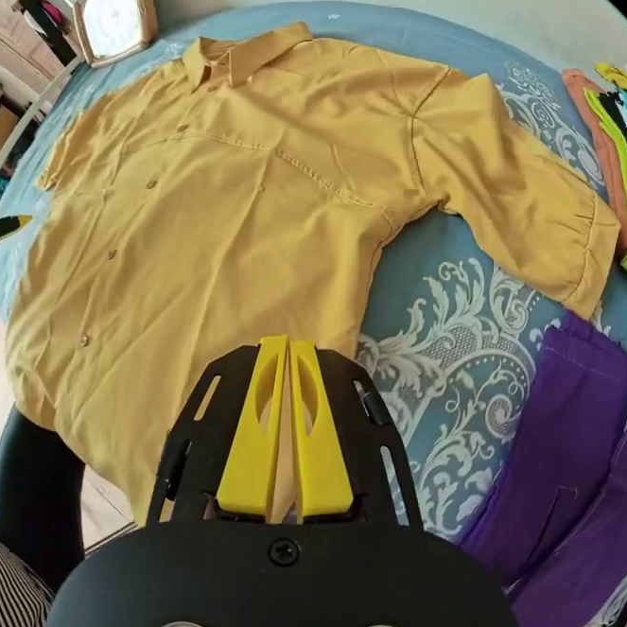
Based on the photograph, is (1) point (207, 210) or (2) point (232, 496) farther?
(1) point (207, 210)

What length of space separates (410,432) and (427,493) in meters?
0.06

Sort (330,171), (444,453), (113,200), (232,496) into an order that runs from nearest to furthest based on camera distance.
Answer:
1. (232,496)
2. (444,453)
3. (330,171)
4. (113,200)

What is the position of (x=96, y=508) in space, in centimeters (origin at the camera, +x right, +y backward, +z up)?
(-96.8, -71.7, -85.1)

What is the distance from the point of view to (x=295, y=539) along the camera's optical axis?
4.1cm

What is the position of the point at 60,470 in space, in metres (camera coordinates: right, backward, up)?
(-0.396, -0.244, -0.234)

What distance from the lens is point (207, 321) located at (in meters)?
0.24

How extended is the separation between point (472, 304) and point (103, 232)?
449 millimetres

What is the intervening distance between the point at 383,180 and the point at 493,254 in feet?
0.39

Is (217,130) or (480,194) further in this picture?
(217,130)

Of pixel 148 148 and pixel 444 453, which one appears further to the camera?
pixel 148 148

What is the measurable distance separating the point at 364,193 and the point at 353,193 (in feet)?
0.04

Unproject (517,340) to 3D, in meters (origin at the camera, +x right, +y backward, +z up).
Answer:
(0.186, -0.202, -0.018)

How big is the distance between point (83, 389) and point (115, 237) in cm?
19.9

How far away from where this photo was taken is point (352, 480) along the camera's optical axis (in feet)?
0.20

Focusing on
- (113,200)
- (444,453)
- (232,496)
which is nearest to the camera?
(232,496)

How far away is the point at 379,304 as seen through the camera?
0.23 meters

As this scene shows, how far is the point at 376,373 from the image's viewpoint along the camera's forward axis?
21.3 cm

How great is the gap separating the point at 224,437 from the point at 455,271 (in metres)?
0.23

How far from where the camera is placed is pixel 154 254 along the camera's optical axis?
26.5 centimetres

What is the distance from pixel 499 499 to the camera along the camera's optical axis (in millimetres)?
151

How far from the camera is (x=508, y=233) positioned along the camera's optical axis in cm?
21.4

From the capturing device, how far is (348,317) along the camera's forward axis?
0.668 ft
